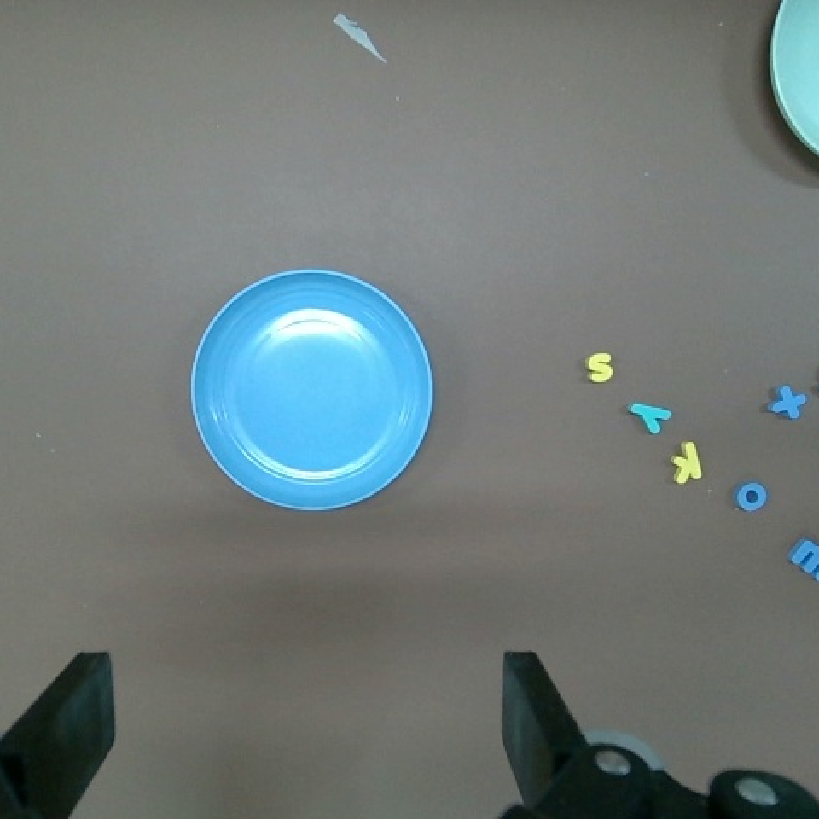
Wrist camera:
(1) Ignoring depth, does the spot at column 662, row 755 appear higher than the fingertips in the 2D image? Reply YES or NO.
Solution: NO.
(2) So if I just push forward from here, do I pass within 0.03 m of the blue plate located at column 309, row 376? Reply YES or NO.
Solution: NO
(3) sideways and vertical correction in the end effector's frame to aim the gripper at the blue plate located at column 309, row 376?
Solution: Left by 3 cm / up by 6 cm.
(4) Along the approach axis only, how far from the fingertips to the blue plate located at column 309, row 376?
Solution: Roughly 40 cm.
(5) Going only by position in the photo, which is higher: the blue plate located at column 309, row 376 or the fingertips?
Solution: The blue plate located at column 309, row 376.
